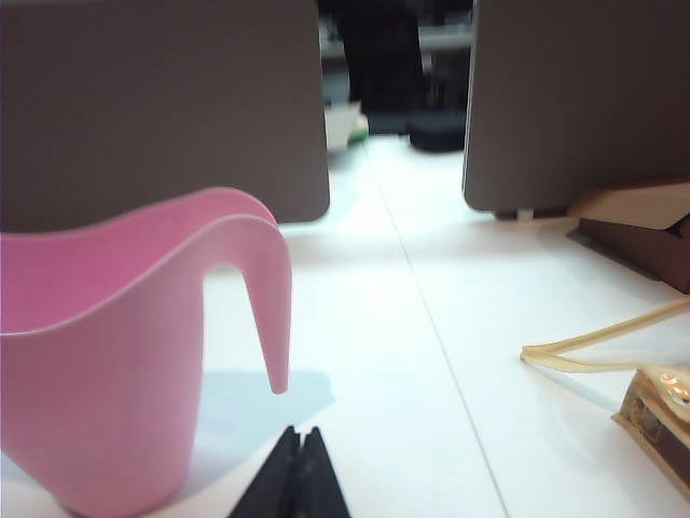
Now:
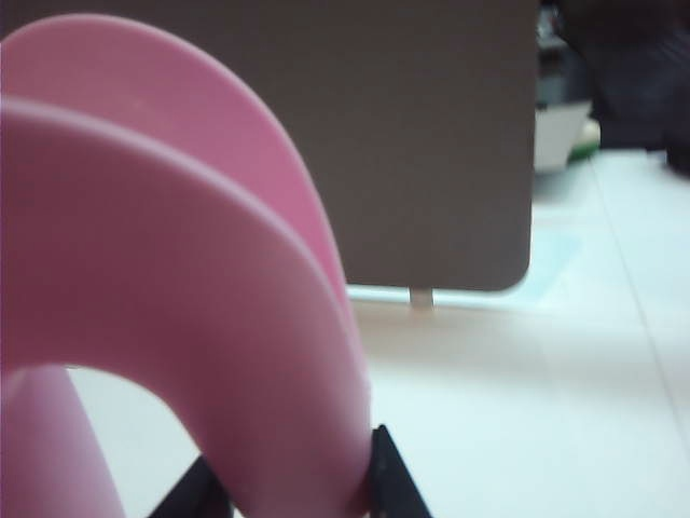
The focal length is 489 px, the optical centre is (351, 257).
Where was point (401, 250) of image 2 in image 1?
hidden
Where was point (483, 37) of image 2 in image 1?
[293, 61]
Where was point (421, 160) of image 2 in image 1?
[259, 136]
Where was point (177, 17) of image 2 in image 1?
[74, 31]
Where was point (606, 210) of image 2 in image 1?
[374, 175]
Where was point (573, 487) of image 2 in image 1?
[362, 304]
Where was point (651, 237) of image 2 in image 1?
[400, 189]
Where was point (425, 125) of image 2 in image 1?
[261, 114]
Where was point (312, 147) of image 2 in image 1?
[182, 127]
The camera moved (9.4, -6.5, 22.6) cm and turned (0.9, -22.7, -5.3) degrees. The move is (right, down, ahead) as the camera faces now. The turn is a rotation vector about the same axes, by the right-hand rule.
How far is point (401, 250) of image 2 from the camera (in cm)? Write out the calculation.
Same point in image 1: hidden, so can't triangulate
Depth by eye ≈ 46.9 cm
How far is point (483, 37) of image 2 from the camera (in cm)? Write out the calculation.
Same point in image 1: (293, 61)
Lens distortion: small
Without the rotation = (293, 61) rotated by (-0.9, 22.7, 5.3) degrees = (509, 67)
Disparity in y = 67 − 37 = 30 px
Pixels from centre = 67 − 257 = -190 px
Depth = (focal length × move down − pixels from centre × move ahead) ÷ disparity = (489 × (-6.5) − (-190) × 22.6) ÷ 30 = (-3178.5 − (-4294)) ÷ 30 = 1115.5 ÷ 30 = 37.2 cm
